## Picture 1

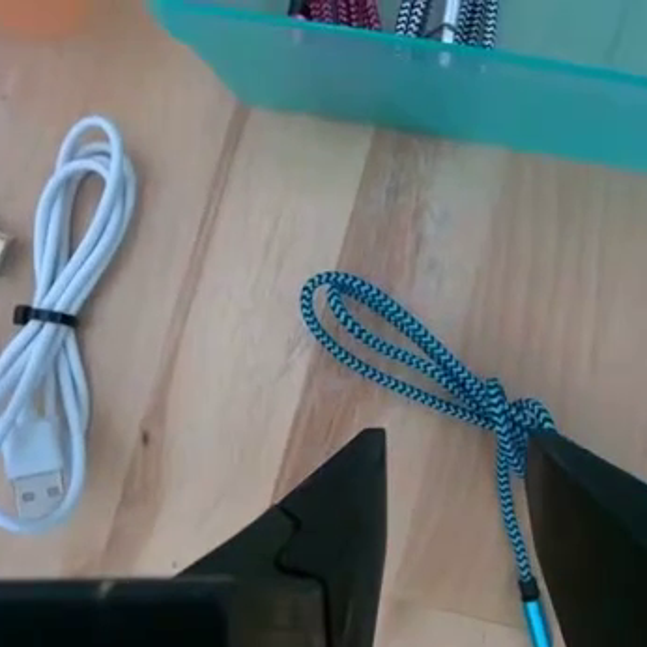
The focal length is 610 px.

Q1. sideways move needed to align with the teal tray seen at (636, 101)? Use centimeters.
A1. right by 5.0

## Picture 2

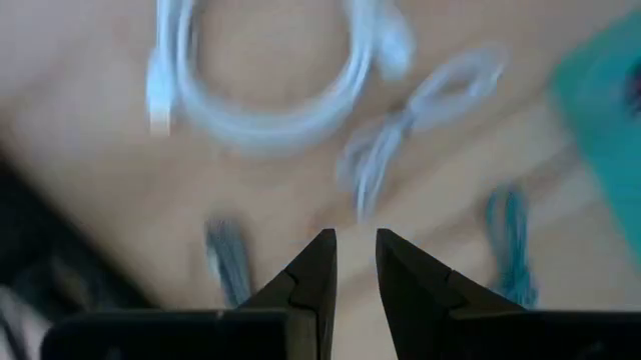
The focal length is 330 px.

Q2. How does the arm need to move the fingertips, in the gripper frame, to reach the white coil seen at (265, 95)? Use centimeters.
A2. left by 4.8, up by 3.7, forward by 11.9

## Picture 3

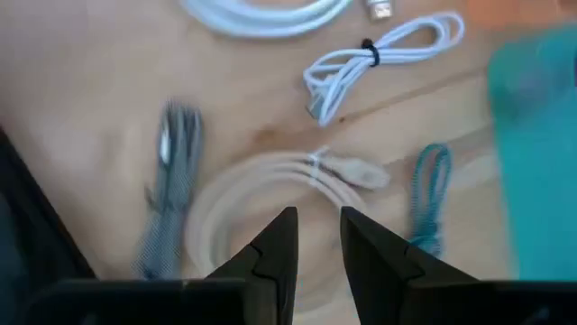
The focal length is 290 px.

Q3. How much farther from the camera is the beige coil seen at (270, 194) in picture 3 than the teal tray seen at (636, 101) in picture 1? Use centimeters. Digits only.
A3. 6.5

